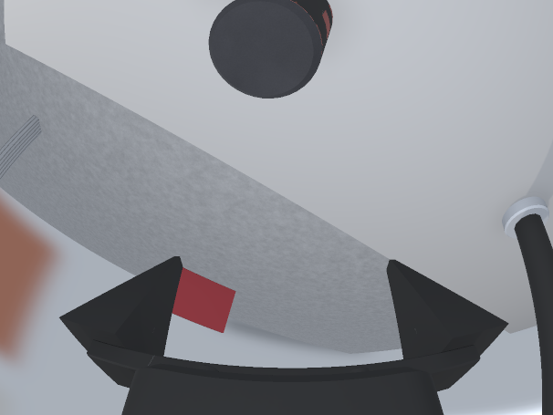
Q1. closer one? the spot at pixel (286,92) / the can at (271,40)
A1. The can at (271,40).

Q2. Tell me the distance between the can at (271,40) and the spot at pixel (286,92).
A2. 3.3 centimetres.

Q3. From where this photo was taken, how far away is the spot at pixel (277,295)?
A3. 281.0 centimetres.

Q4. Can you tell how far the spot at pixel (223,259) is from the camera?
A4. 237.3 centimetres.

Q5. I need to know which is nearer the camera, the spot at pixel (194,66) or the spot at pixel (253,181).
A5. The spot at pixel (194,66).

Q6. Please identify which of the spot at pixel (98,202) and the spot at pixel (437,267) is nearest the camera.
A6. The spot at pixel (437,267).

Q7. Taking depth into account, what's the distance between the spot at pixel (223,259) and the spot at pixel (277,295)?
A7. 83.4 centimetres.

